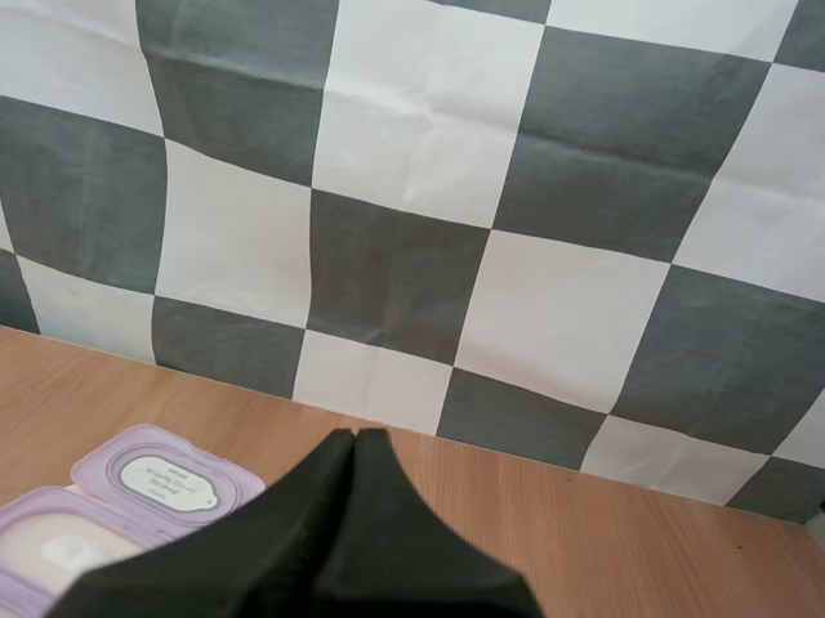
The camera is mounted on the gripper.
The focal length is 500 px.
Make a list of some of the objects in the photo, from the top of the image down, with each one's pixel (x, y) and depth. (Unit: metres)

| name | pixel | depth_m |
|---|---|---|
| purple wet wipe container | [163, 482] | 0.325 |
| purple wet wipe container | [49, 536] | 0.267 |

